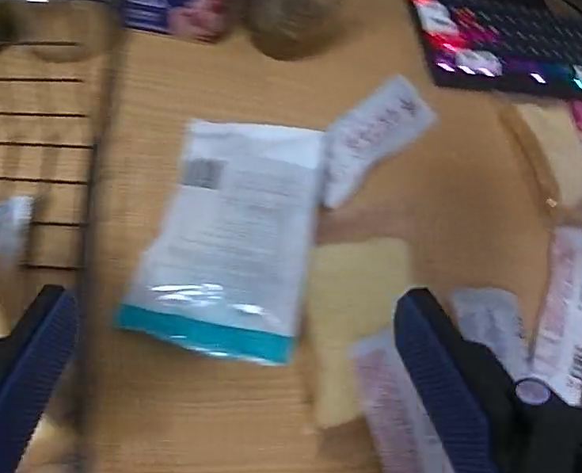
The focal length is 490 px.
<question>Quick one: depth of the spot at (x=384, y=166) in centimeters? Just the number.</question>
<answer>35.6</answer>
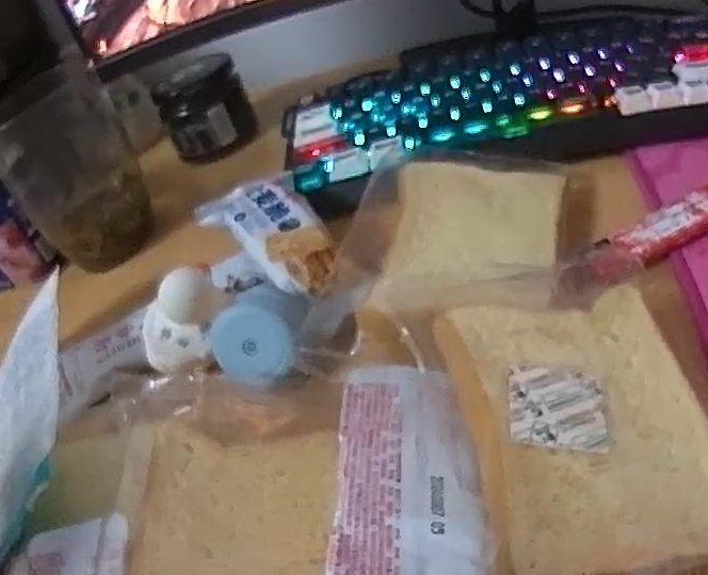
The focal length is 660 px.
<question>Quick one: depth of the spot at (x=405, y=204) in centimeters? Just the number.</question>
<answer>29.6</answer>
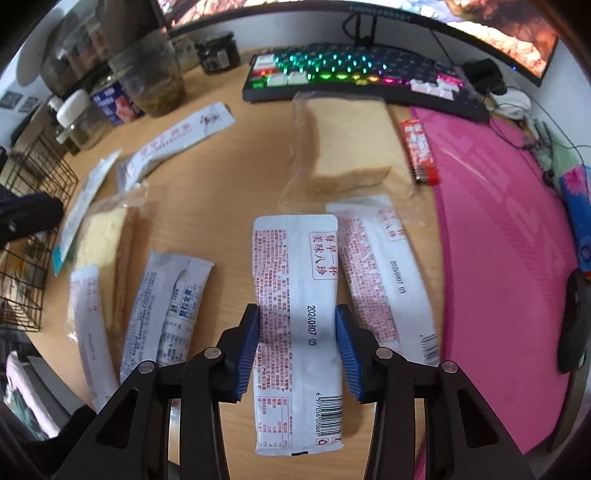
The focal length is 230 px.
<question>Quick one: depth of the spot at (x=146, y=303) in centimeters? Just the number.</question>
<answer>12.5</answer>
